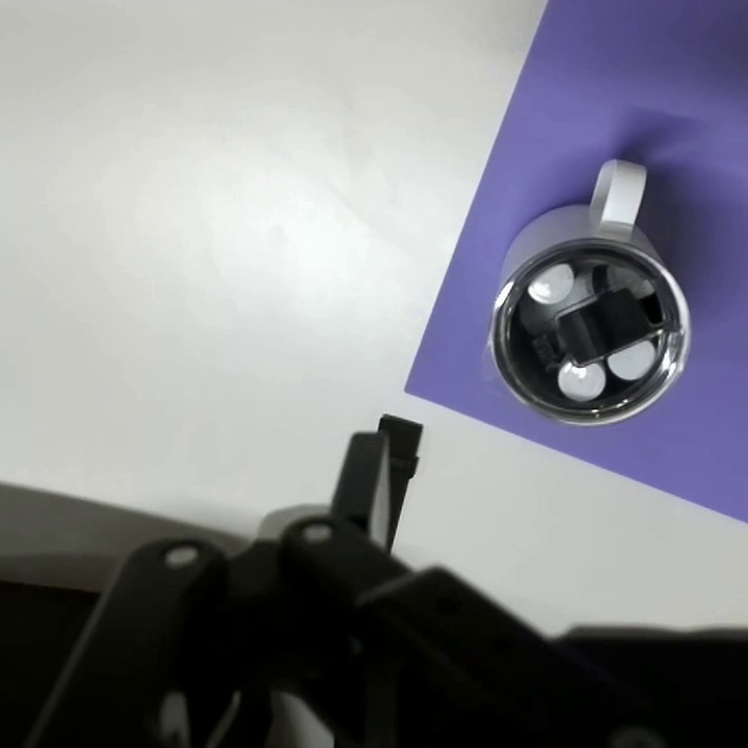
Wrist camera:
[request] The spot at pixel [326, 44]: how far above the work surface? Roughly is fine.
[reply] 0 cm
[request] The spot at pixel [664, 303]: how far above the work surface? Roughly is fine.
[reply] 10 cm
